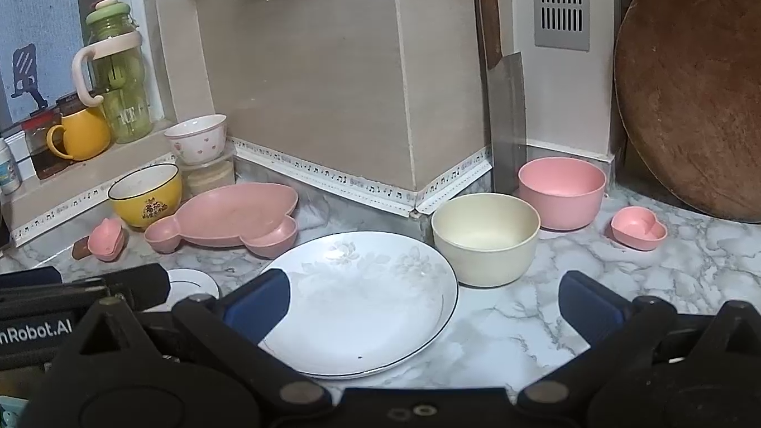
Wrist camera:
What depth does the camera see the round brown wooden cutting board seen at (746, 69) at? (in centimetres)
36.9 centimetres

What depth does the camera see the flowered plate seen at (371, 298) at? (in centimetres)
40.0 centimetres

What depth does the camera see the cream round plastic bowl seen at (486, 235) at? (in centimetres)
47.0 centimetres

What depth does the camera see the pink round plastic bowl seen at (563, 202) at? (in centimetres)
45.5 centimetres

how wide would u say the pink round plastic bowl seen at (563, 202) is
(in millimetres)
102 millimetres

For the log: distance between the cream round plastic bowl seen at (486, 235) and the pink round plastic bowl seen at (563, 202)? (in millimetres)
97 millimetres

